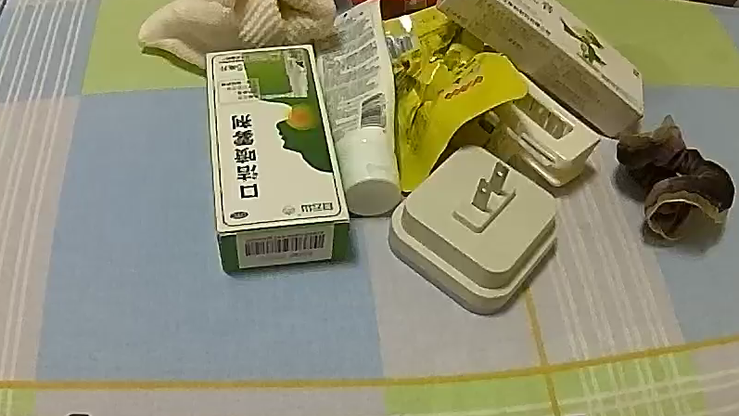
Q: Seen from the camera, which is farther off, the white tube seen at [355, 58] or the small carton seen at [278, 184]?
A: The white tube
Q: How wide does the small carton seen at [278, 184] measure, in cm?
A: 5.5 centimeters
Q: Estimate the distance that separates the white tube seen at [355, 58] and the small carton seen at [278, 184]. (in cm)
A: 10.8 centimeters
